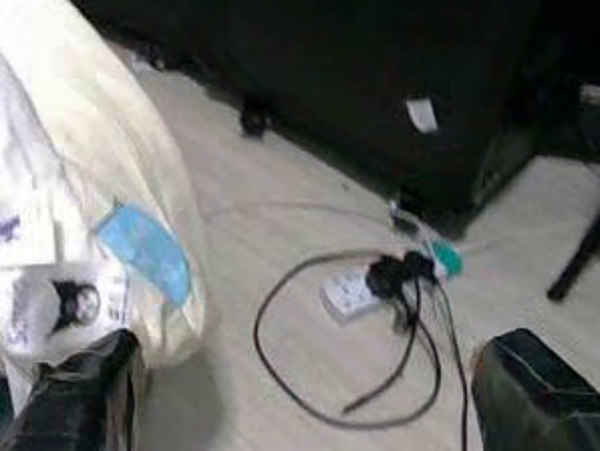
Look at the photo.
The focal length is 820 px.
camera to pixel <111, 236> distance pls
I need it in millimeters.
Approx. 548 millimeters

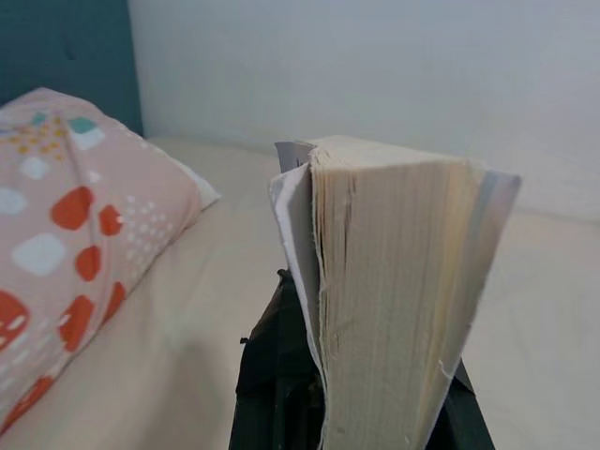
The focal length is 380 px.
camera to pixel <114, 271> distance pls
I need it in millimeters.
Approx. 537 millimeters

